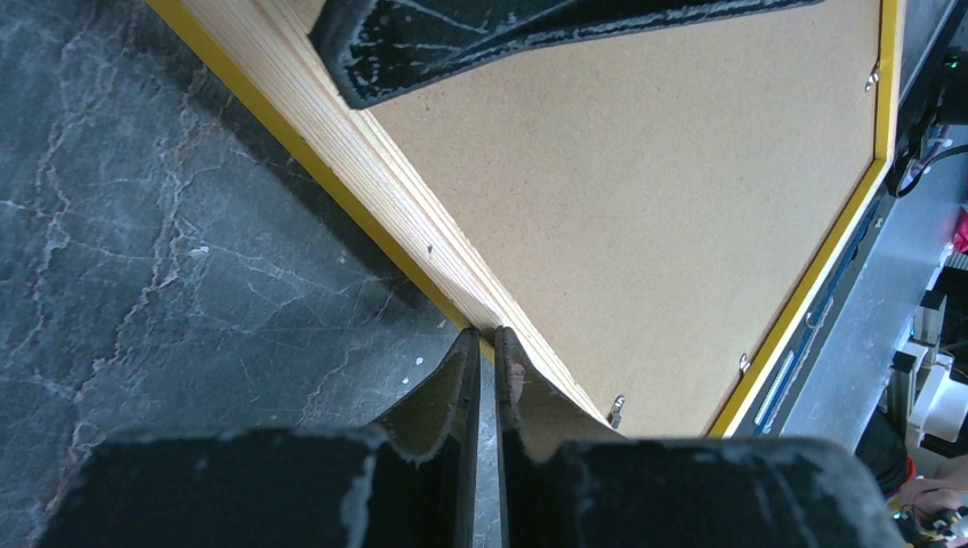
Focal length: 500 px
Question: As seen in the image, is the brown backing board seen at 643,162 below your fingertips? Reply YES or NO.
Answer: NO

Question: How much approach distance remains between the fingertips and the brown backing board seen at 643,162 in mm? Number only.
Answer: 76

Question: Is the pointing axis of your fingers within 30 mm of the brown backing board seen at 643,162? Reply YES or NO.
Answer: NO

